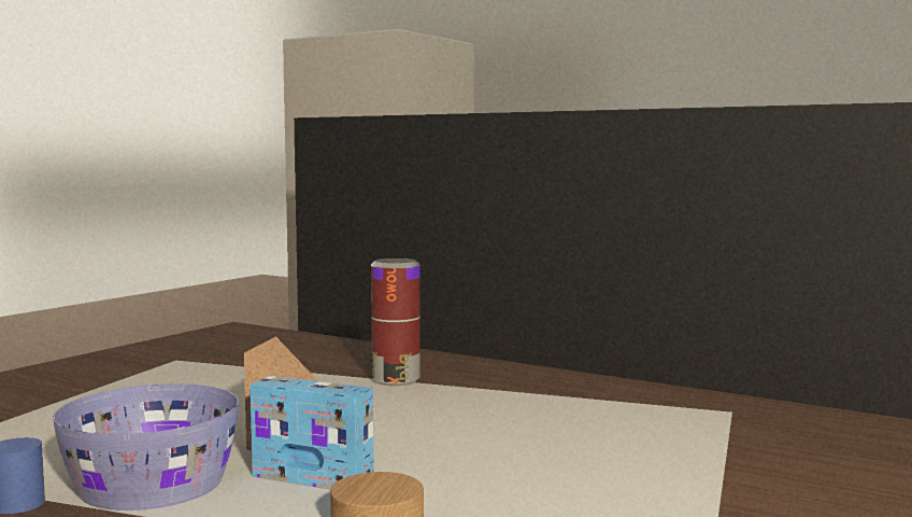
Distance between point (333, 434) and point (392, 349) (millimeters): 295
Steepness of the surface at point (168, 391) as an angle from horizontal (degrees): 85
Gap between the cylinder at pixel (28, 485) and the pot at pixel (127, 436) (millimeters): 10
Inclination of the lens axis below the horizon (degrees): 7
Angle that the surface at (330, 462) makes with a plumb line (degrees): 0
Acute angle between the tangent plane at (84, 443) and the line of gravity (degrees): 6
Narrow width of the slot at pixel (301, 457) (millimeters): 18
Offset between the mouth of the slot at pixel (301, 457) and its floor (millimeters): 12
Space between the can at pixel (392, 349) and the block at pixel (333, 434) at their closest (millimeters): 252
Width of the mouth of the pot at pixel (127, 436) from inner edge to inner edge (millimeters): 130
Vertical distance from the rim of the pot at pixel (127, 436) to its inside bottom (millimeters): 56
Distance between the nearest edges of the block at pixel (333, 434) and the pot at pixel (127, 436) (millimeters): 9
